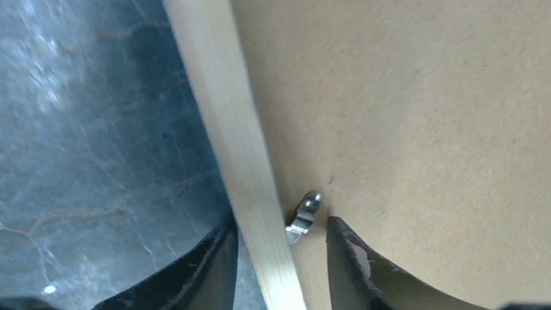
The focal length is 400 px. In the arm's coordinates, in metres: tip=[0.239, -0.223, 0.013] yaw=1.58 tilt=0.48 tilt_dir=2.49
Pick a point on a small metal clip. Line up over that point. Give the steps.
Small metal clip: at (300, 224)
Spot straight below the gripper: (280, 227)
Offset right in the picture ≈ 0.007 m
Offset up in the picture ≈ 0.001 m
Picture right, in the arm's axes = (cos(yaw), sin(yaw)) = (cos(1.58), sin(1.58)) = (-0.009, 1.000)
Picture up, in the arm's axes = (-sin(yaw), cos(yaw)) = (-1.000, -0.009)
Move = offset right × picture right + offset up × picture up = 0.007 × (-0.009, 1.000) + 0.001 × (-1.000, -0.009) = (-0.001, 0.007) m
Goal = tip + move = (0.239, -0.223) + (-0.001, 0.007) = (0.238, -0.216) m
Distance to move = √((-0.001)² + 0.007²) = 0.007 m
Already lined up (within 0.02 m)? 0.007 < 0.02, so yes
